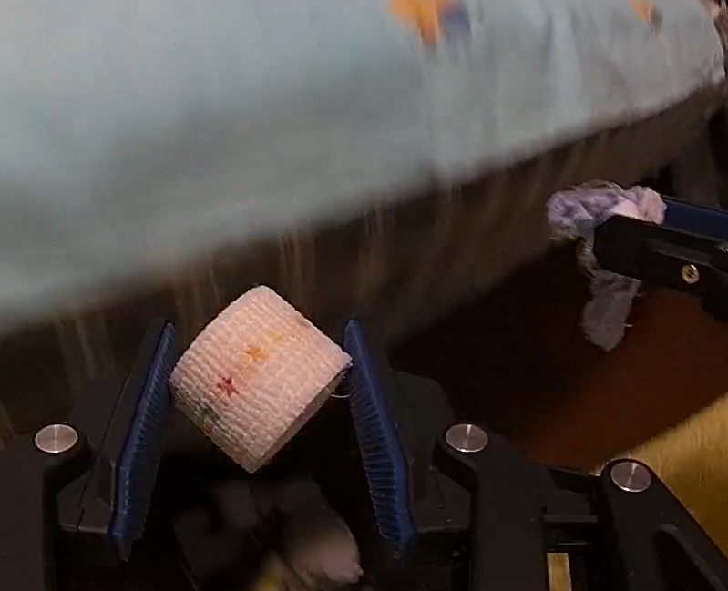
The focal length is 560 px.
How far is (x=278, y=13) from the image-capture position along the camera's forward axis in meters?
0.19

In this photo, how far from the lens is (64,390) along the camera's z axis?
16.7cm

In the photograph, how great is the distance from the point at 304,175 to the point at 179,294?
5.9 cm

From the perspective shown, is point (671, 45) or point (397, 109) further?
point (671, 45)

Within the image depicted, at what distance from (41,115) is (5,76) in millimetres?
20

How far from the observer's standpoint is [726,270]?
132 mm

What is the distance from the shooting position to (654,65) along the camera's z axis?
37.1cm

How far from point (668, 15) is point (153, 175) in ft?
1.60

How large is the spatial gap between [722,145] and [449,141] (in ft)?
3.64

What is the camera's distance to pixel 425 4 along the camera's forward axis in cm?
22.7

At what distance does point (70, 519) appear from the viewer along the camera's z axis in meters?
0.06

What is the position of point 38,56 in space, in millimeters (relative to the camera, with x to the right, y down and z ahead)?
(-100, -72, 141)

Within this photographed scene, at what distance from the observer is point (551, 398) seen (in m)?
0.78

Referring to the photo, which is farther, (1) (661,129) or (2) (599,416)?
(2) (599,416)

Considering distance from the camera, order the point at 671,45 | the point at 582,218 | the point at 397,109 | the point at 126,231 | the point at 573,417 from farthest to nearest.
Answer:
the point at 573,417, the point at 671,45, the point at 397,109, the point at 582,218, the point at 126,231

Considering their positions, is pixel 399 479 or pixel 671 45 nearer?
pixel 399 479

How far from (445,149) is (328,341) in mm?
140

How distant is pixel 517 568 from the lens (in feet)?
0.20

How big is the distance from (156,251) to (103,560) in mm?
111

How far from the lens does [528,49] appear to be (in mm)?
260

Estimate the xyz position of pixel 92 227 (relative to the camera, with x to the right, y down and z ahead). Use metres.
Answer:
(-0.076, -0.018, 0.145)

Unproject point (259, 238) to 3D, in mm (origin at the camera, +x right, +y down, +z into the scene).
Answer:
(-34, -19, 182)

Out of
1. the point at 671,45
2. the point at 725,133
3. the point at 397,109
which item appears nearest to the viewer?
the point at 397,109
